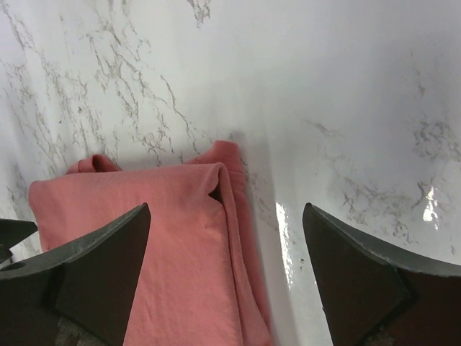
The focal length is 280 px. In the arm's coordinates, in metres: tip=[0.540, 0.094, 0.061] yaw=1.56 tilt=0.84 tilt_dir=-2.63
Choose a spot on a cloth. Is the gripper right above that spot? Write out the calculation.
Cloth: pixel (200, 295)
Spot straight below the gripper: (258, 195)
Offset right in the picture ≈ -0.024 m
Offset up in the picture ≈ -0.062 m
Picture right, in the arm's axes = (cos(yaw), sin(yaw)) = (cos(1.56), sin(1.56)) = (0.011, 1.000)
Picture up, in the arm's axes = (-sin(yaw), cos(yaw)) = (-1.000, 0.011)
Move = offset right × picture right + offset up × picture up = -0.024 × (0.011, 1.000) + (-0.062) × (-1.000, 0.011) = (0.062, -0.025) m
Goal = tip + move = (0.540, 0.094) + (0.062, -0.025) = (0.602, 0.069) m
Length of the move = √(0.062² + (-0.025)²) = 0.067 m
Lined up (within 0.02 m)? 0.067 ≥ 0.02, so no
